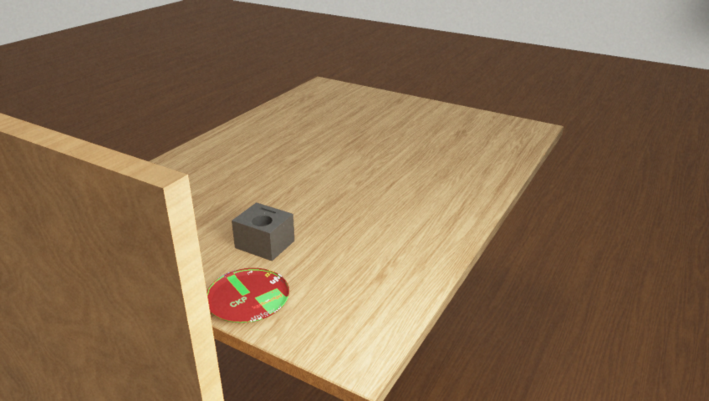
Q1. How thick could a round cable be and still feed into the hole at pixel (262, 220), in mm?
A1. 39

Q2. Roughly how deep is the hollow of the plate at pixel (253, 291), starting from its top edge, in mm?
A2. 8

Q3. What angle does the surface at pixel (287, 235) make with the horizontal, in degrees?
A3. 90

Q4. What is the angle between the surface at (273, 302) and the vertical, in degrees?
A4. 90

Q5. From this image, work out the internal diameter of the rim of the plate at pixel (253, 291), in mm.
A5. 142

